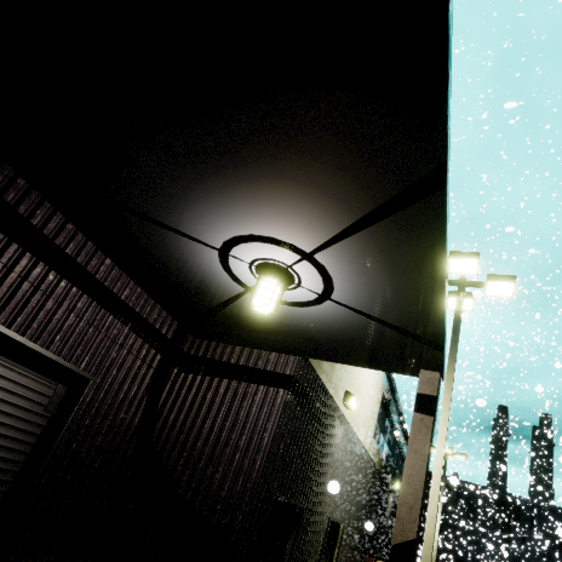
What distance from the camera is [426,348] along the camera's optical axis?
428 centimetres

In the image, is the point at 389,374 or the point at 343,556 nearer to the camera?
the point at 343,556

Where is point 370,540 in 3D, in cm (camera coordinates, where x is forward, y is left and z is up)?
(1235, -297, -861)

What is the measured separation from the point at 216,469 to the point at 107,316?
2536 millimetres

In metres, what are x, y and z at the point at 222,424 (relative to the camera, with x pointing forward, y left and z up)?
(5.54, 0.85, -2.10)

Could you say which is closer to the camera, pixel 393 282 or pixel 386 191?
pixel 386 191

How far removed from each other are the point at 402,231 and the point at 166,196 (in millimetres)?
2037

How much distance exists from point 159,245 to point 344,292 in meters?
2.07

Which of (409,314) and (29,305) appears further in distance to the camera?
(29,305)

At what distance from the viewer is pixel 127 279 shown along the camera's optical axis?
5.29 m

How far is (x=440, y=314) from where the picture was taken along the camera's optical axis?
3.65 m

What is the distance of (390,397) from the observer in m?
13.4

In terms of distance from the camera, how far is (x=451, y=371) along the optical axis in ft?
30.2

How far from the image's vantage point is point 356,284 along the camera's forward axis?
367 cm

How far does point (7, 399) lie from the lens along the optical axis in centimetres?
422

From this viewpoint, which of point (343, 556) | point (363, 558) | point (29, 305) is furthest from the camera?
point (363, 558)

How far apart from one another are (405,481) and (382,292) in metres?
2.17

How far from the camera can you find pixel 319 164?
2.63 m

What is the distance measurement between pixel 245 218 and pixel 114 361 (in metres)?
3.09

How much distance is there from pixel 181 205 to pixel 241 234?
60 cm

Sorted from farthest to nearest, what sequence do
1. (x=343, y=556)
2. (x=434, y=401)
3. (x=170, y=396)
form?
(x=343, y=556) → (x=170, y=396) → (x=434, y=401)

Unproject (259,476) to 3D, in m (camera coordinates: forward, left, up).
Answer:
(4.93, 0.27, -2.57)

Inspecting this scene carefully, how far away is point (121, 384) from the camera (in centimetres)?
528
